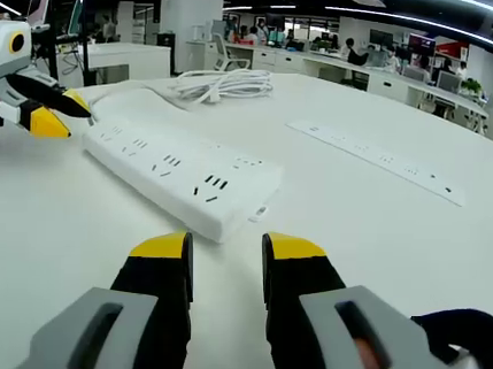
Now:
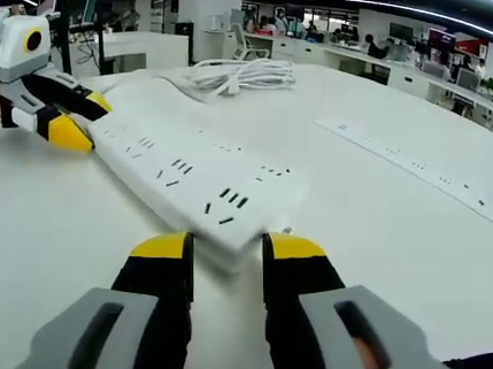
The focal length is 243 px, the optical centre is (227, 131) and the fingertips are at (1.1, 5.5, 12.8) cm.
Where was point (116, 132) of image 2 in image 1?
[111, 136]
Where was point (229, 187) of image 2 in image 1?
[212, 174]
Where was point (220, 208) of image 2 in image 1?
[206, 190]
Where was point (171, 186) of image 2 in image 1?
[164, 176]
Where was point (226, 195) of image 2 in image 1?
[210, 180]
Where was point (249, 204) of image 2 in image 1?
[229, 186]
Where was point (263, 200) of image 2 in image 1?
[240, 183]
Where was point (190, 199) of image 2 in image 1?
[180, 185]
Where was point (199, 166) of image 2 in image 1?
[186, 159]
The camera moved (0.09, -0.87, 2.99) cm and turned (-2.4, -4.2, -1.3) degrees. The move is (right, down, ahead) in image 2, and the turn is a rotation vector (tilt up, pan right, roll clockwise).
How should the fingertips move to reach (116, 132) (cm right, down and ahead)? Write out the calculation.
In image 1: (111, 136)
Lens distortion: too large to triangulate
Depth by eye ≈ 21.1 cm
Right of the camera ≈ -10.3 cm
Down from the camera ≈ 0.1 cm
Offset = (right, down, depth) - fingertips = (-10.3, 0.1, 21.1) - (1.1, 5.5, 12.8) = (-11.4, -5.4, 8.3) cm
Between the fingers? no
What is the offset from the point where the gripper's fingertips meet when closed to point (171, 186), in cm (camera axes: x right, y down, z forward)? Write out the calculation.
In image 1: (164, 176)
Lens distortion: small
Corrected for the turn = (164, 176) rotated by (2.4, 4.2, 1.3) degrees = (182, 164)
Parallax in y = 164 - 186 = -22 px
Pixels from centre = 164 - 131 = 33 px
Depth = (focal length × move down - pixels from centre × move ahead) / parallax = (243 × (-0.87) - 33 × 2.99) / (-22) = (-211.41 - 98.67) / (-22) = -310.08 / (-22) = 14.1 cm
Right of the camera = (x - centre x) × depth / focal length = (171 - 227) × 14.1 / 243 = -3.2 cm
Down from the camera = (y - centre y) × depth / focal length = (186 - 131) × 14.1 / 243 = 3.2 cm
Offset = (right, down, depth) - fingertips = (-3.2, 3.2, 14.1) - (1.1, 5.5, 12.8) = (-4.3, -2.3, 1.3) cm
Between the fingers? no
